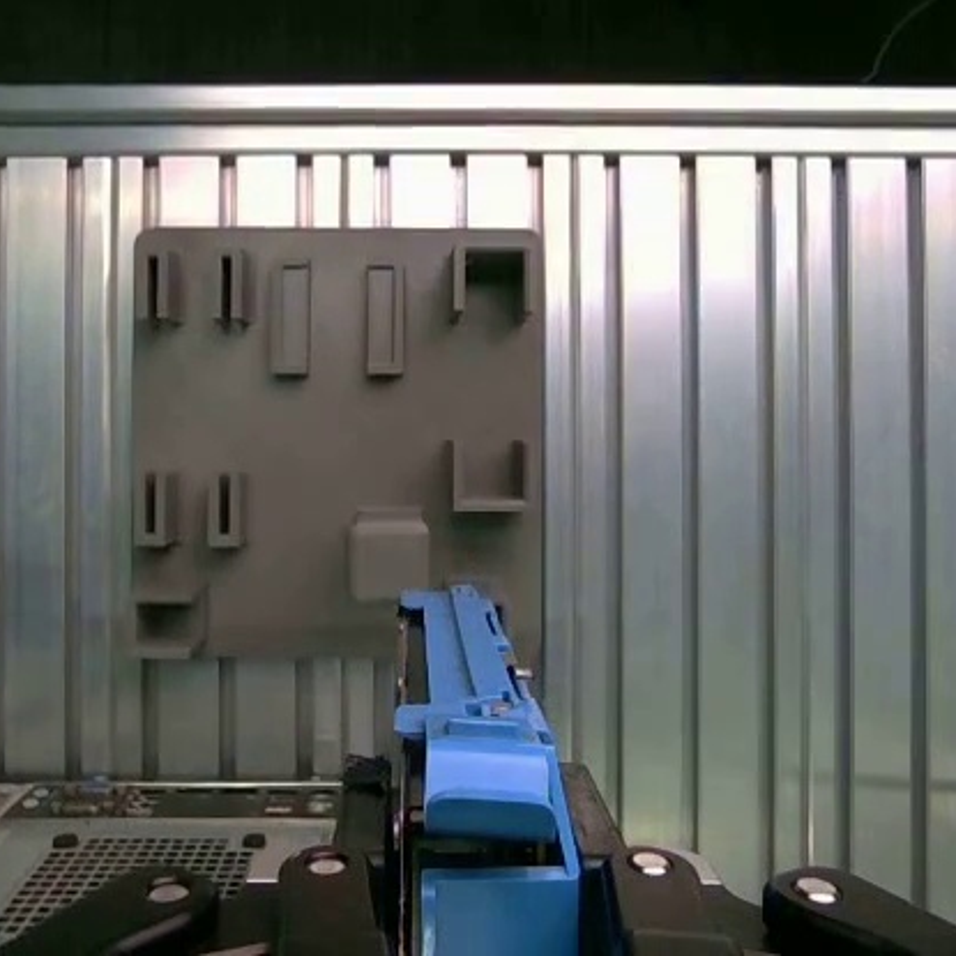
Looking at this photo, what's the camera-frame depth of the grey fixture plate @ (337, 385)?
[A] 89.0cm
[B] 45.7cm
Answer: B
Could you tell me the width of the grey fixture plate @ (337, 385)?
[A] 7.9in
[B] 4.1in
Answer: A
